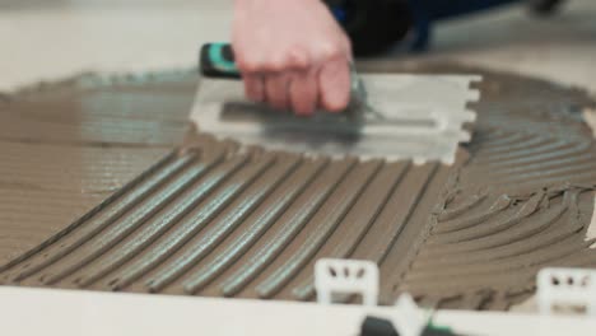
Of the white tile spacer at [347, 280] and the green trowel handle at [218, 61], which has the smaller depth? white tile spacer
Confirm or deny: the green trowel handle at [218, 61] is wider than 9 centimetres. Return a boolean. false
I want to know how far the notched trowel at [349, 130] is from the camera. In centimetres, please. 125.5
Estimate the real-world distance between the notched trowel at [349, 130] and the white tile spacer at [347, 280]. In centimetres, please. 34.3
